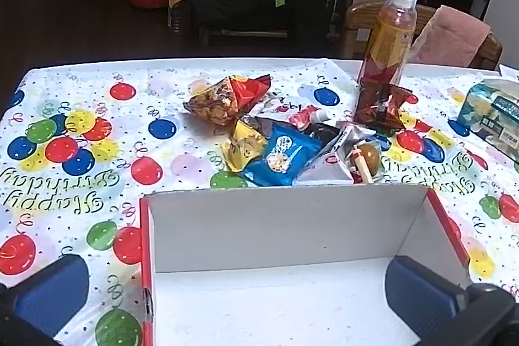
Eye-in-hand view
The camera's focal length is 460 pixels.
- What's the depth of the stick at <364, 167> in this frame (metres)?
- It's about 0.567 metres away.
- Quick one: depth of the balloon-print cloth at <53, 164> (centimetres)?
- Maybe 54.2 centimetres.
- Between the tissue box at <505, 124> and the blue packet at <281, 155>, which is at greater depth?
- The tissue box, it's more distant.
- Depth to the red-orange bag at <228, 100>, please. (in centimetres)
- That's 58.8 centimetres.
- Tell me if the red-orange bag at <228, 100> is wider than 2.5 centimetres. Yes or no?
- Yes.
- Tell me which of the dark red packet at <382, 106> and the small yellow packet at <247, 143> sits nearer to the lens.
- Looks like the small yellow packet.
